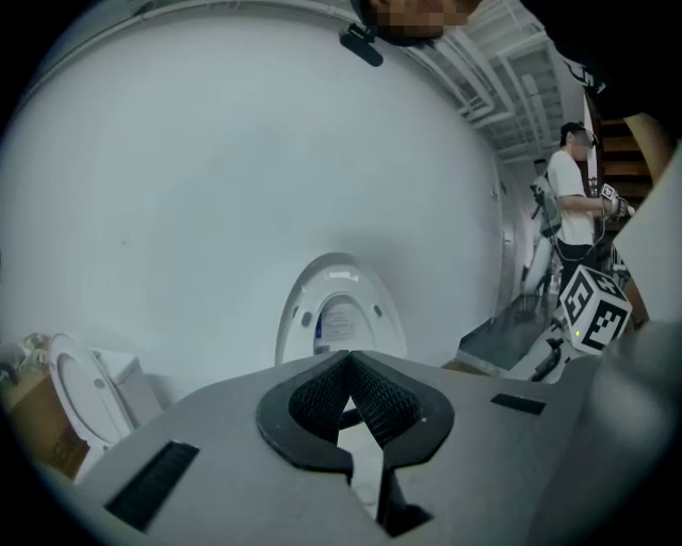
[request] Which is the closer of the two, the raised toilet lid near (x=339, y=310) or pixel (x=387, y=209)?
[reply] raised toilet lid near (x=339, y=310)
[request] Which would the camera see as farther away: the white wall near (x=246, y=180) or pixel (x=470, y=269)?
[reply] pixel (x=470, y=269)
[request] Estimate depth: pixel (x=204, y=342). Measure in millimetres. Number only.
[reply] 384
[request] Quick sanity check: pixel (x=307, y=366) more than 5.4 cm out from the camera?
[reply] Yes.
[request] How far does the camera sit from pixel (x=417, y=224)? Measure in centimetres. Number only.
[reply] 72.1
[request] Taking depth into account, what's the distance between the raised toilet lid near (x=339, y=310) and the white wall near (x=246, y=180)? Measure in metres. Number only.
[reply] 0.506
